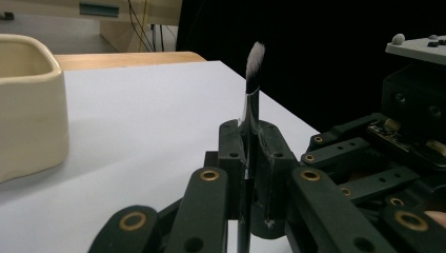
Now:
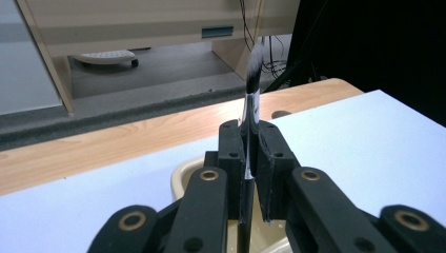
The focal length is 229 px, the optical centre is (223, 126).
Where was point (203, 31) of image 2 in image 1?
[81, 6]
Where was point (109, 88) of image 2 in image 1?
out of view
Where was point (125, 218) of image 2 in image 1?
on the gripper
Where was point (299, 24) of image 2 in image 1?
[183, 16]
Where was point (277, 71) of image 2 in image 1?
hidden
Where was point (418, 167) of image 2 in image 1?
[224, 106]
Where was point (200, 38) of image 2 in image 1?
[78, 14]
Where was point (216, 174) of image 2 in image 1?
on the gripper
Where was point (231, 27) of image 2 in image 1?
[117, 9]
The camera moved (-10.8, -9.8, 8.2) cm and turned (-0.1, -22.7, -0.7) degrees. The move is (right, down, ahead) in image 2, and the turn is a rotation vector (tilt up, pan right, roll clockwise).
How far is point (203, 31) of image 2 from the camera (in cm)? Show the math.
In image 1: (81, 6)
Lens distortion: small
With the camera's turn undone = (81, 6) rotated by (0.1, 22.7, 0.7) degrees = (187, 21)
Shift in x = 187 - 203 = -16 px
Pixels from centre = 187 - 223 = -36 px
Depth = (focal length · move right - pixels from centre · move ahead) / shift = (229 · (-10.8) - (-36) · 8.2) / (-16) = (-2473.2 - (-295.2)) / (-16) = -2178 / (-16) = 136.1 cm
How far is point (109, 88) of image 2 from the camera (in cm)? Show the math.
In image 1: out of view, so can't triangulate
Estimated depth ≈ 150.1 cm
